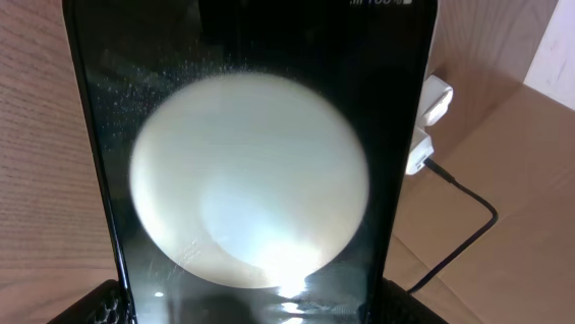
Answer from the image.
**Question:** In the wrist camera, up or down from the end effector centerline, how far is the phone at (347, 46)?
**Answer:** Up: 0.068 m.

**Question:** The phone, left or right of the fingertips, and how much?
**Answer:** Right: 0.020 m.

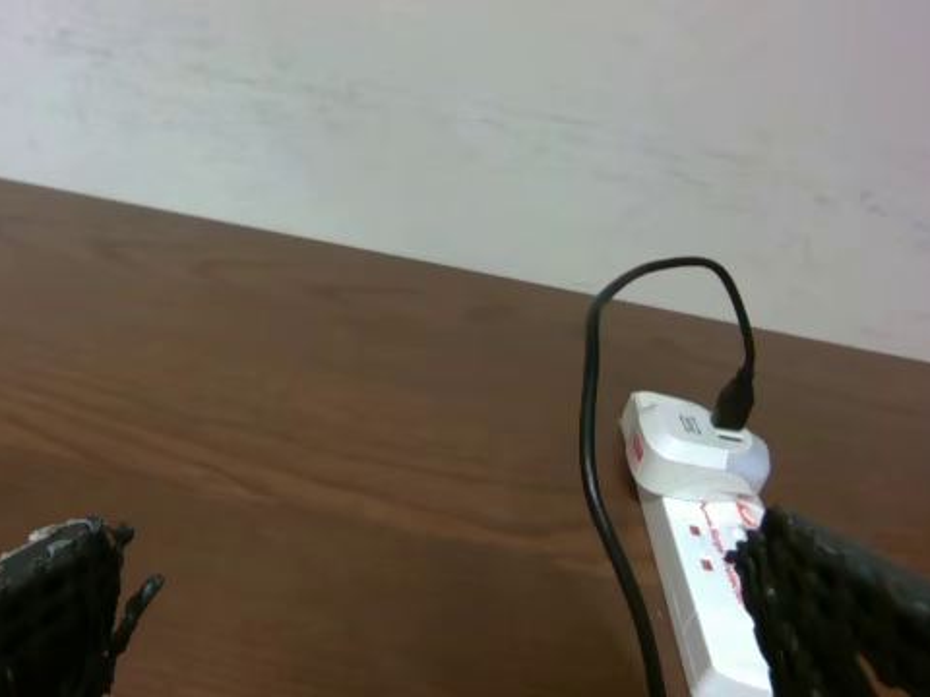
**Question:** The white adapter at (700, 465), left or right of the fingertips, and how much?
**Answer:** Right: 0.145 m.

